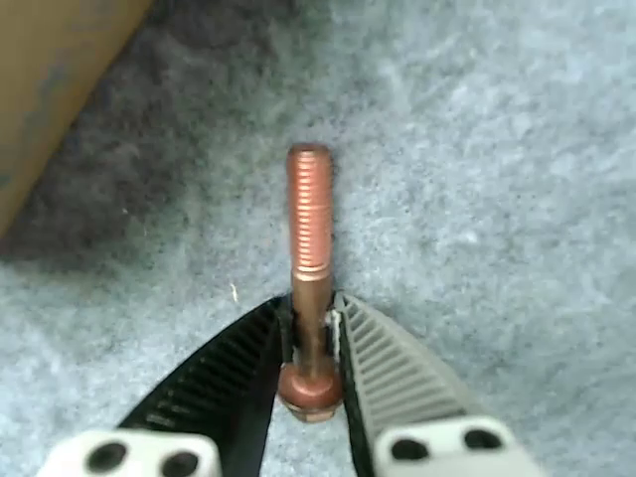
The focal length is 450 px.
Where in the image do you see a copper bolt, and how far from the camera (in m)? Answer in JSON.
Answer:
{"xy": [309, 238], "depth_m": 0.104}

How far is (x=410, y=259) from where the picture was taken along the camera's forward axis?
112mm

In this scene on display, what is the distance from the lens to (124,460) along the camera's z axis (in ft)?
0.23

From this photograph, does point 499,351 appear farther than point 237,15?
Yes

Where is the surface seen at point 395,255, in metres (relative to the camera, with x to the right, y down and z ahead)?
(0.019, 0.004, 0.111)

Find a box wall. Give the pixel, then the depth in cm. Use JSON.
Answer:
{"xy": [50, 88], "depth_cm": 6.7}

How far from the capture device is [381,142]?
9.6 centimetres

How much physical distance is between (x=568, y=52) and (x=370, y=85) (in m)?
0.04

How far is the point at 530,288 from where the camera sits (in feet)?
0.38

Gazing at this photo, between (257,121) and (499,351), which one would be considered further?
(499,351)

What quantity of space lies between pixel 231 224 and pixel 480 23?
0.220 feet

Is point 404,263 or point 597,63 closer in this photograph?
point 597,63

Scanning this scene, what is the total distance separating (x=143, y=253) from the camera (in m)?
0.11

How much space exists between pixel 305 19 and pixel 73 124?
53mm

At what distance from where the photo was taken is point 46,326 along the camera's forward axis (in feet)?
0.41

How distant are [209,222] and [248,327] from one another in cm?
2.7

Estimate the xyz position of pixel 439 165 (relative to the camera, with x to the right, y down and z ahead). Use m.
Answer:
(0.027, -0.016, 0.099)

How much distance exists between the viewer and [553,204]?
10.3cm

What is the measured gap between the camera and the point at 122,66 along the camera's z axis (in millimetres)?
89
